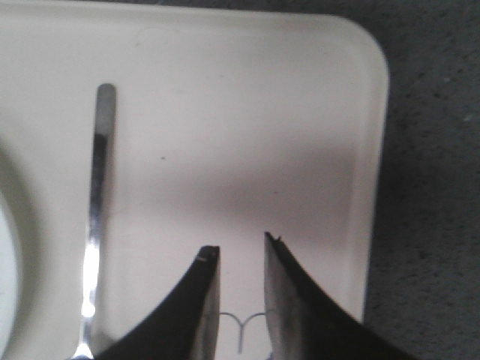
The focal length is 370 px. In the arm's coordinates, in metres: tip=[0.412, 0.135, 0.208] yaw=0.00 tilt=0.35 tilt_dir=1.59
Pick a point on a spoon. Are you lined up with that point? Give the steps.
Spoon: pixel (106, 93)
Where the gripper would land: (247, 227)
Offset right in the image ≈ -0.072 m
Offset up in the image ≈ 0.074 m
Image right, in the arm's axes = (cos(yaw), sin(yaw)) = (cos(0.00), sin(0.00)) = (1.000, 0.000)
Image up, in the arm's axes = (-sin(yaw), cos(yaw)) = (0.000, 1.000)
Move = offset right · image right + offset up · image up = -0.072 · (1.000, 0.000) + 0.074 · (0.000, 1.000) = (-0.072, 0.074) m
New position = tip + move = (0.412, 0.135) + (-0.072, 0.074) = (0.340, 0.209) m
Length of the move = √((-0.072)² + 0.074²) = 0.103 m
Lined up (within 0.02 m)? 0.103 ≥ 0.02, so no
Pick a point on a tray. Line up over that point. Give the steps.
Tray: pixel (250, 112)
Where the gripper would land: (247, 227)
Offset right in the image ≈ 0.004 m
Offset up in the image ≈ 0.062 m
Image right, in the arm's axes = (cos(yaw), sin(yaw)) = (cos(0.00), sin(0.00)) = (1.000, 0.000)
Image up, in the arm's axes = (-sin(yaw), cos(yaw)) = (0.000, 1.000)
Move = offset right · image right + offset up · image up = 0.004 · (1.000, 0.000) + 0.062 · (0.000, 1.000) = (0.004, 0.062) m
New position = tip + move = (0.412, 0.135) + (0.004, 0.062) = (0.416, 0.197) m
Length of the move = √(0.004² + 0.062²) = 0.062 m
Lined up before the move (within 0.02 m)? 0.062 ≥ 0.02, so no
